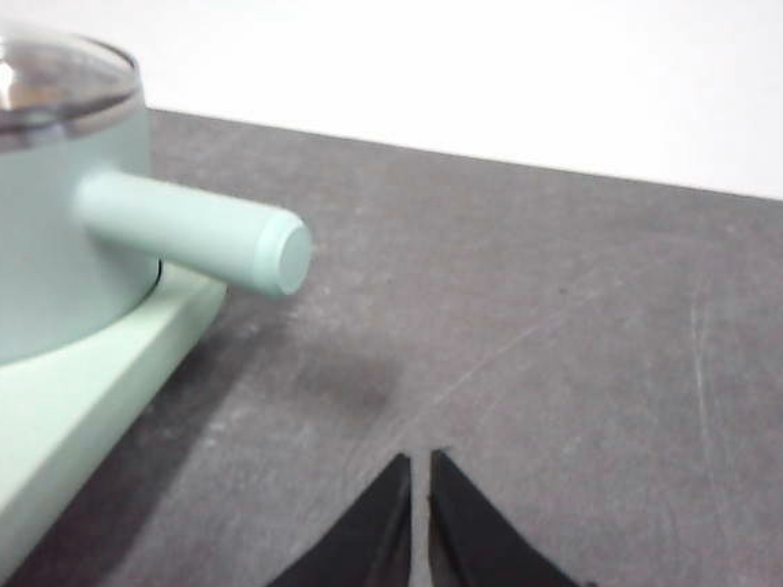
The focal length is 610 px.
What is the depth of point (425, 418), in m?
0.320
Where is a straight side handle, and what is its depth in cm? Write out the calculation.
Pixel: (190, 231)
Edge pixels: (74, 197), (309, 260)
Apparent span = sqrt((309 - 74)^2 + (260 - 197)^2) = 243 px
True span: about 8.7 cm
Depth = focal length * true span / apparent span = 610 * 8.7 / 243 = 21.8 cm
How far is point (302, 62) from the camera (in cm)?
67.9
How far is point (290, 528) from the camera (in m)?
0.254
